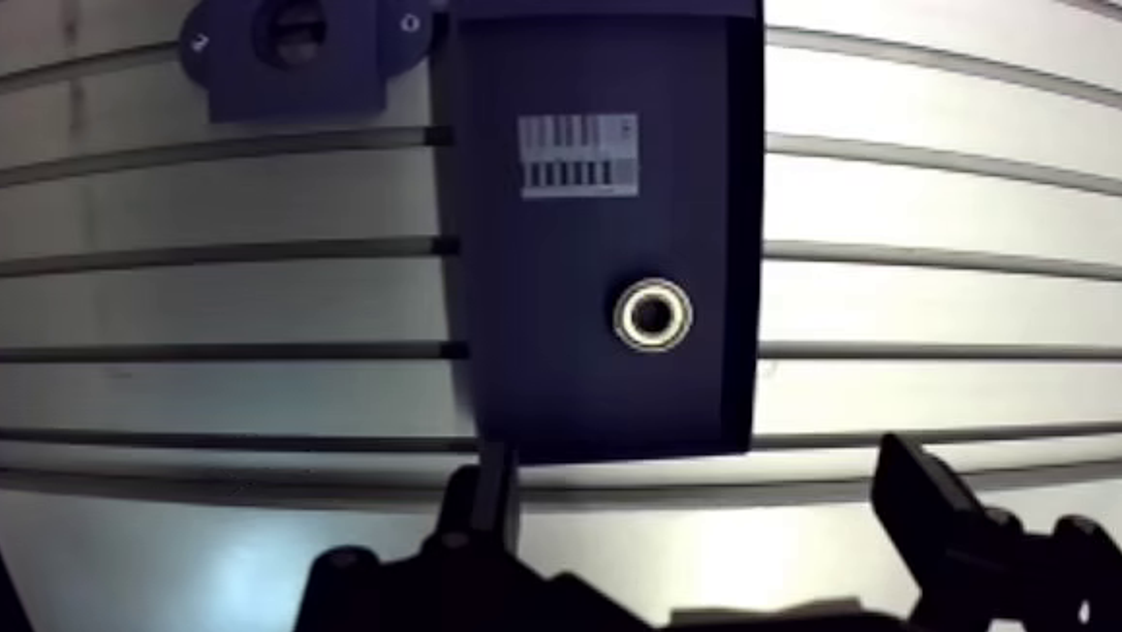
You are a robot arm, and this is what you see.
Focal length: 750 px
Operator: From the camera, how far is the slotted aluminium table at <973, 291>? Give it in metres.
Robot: about 0.346 m
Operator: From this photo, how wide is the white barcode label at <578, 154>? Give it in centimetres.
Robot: about 3.5 cm
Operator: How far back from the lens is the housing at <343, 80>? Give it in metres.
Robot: about 0.275 m
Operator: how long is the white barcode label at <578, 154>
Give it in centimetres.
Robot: about 5.1 cm
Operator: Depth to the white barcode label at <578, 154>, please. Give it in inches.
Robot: about 12.2 in
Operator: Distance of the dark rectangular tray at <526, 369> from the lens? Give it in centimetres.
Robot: about 34.4 cm
